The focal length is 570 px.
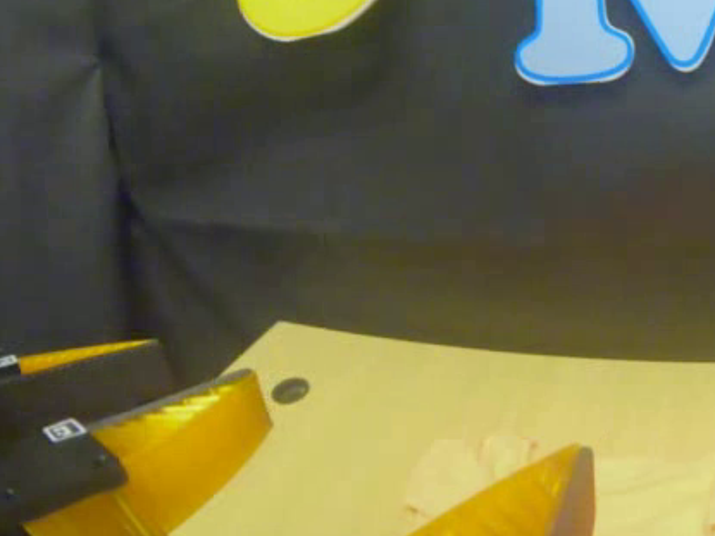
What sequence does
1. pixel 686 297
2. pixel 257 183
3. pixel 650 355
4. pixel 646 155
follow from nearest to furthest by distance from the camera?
pixel 646 155 → pixel 686 297 → pixel 650 355 → pixel 257 183

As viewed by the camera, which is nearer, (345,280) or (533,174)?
(533,174)

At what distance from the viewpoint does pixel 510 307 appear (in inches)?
26.88

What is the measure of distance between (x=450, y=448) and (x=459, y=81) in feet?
1.419

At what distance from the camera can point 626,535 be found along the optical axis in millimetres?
366

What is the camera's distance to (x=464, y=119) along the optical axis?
57.3cm

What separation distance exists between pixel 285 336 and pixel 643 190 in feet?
1.958

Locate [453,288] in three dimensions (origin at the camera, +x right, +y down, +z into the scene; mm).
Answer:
(126, 30, 717)

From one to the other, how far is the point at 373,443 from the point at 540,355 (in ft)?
0.814

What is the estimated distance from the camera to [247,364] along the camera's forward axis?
2.708ft

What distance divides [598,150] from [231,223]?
628 mm

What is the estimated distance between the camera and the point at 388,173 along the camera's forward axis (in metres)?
0.673

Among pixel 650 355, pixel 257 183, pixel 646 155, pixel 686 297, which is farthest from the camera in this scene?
pixel 257 183

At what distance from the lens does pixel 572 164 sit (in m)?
0.525

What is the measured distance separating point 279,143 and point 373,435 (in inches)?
17.19

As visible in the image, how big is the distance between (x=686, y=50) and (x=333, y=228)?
529mm

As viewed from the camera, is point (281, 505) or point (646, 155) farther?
point (281, 505)

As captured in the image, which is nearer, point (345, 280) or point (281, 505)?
point (281, 505)

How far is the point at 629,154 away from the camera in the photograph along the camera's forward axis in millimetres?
481

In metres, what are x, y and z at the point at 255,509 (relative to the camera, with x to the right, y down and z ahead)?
(-0.143, 0.279, 0.547)

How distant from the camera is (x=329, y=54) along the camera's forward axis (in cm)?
63.5

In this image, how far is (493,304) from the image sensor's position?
696 mm

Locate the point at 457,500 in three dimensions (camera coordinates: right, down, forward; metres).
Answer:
(0.069, 0.244, 0.478)
